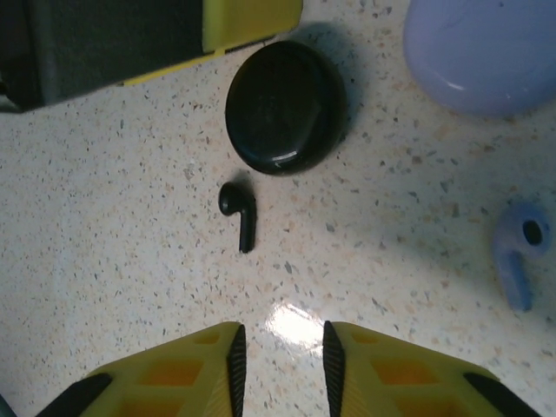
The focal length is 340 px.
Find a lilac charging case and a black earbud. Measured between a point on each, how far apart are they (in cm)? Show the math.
Lilac charging case: pixel (481, 56), depth ≈ 8.7 cm
Black earbud: pixel (234, 200), depth ≈ 15.2 cm
Gap in the image plane ≈ 8.0 cm
Depth gap = 15.2 − 8.7 = 6.5 cm
Total distance = √(gap in the image plane² + depth gap²) = √(8.0² + 6.5²) = 10.3 cm
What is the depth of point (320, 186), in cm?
13.5
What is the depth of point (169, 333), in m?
0.192
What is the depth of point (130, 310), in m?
0.211
